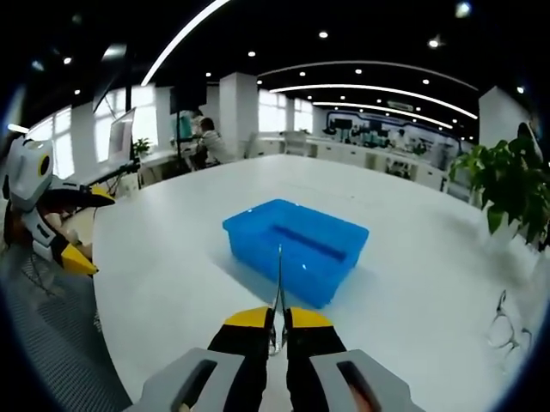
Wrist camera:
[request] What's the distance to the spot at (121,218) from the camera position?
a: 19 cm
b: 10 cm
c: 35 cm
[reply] c
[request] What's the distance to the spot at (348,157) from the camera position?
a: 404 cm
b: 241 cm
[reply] b
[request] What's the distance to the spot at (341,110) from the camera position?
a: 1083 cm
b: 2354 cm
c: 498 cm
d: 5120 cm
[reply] c
